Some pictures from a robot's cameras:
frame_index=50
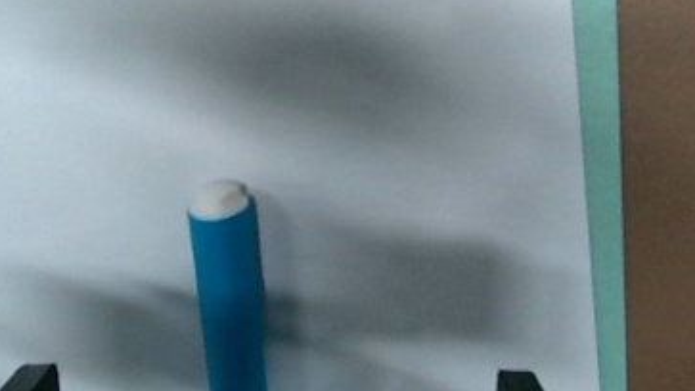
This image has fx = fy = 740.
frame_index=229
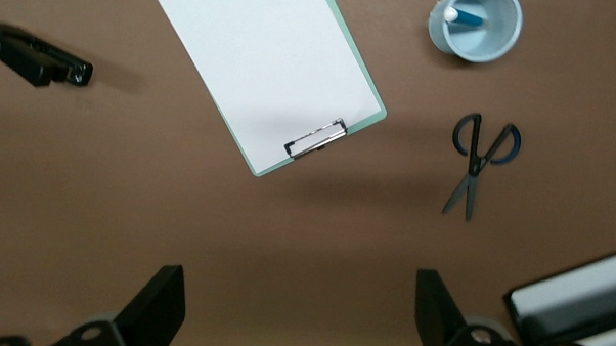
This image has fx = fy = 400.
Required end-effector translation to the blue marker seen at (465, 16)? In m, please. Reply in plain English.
0.177 m to the right, 0.163 m up and 0.332 m forward to reach the blue marker seen at (465, 16).
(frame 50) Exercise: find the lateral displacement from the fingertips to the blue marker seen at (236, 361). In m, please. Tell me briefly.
0.015 m to the left, approximately.
